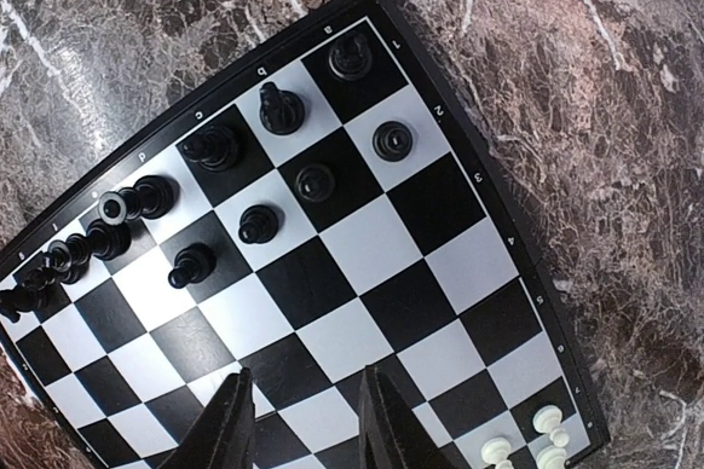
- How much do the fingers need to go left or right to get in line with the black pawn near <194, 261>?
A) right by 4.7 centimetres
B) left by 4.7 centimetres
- B) left by 4.7 centimetres
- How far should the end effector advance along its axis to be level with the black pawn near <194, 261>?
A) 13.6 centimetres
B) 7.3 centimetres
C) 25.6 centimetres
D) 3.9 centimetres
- B) 7.3 centimetres
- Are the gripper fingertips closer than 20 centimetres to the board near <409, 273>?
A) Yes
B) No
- A) Yes
